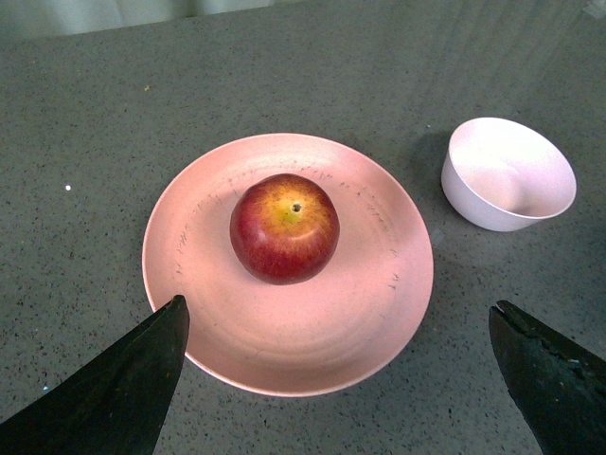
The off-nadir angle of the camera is 33°.
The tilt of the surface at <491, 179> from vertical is 88°.
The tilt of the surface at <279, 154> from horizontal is 50°.
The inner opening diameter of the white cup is 111 millimeters.
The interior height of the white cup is 40 millimeters.
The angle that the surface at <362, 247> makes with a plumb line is 88°.
